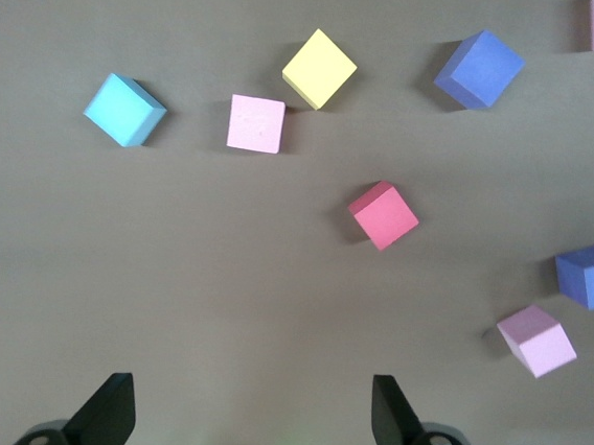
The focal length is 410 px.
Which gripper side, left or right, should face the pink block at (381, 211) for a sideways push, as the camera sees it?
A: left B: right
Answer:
B
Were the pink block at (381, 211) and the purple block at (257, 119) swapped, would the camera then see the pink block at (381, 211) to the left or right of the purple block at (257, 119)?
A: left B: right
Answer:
A
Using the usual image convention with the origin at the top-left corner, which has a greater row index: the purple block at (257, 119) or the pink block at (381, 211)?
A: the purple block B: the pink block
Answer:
B
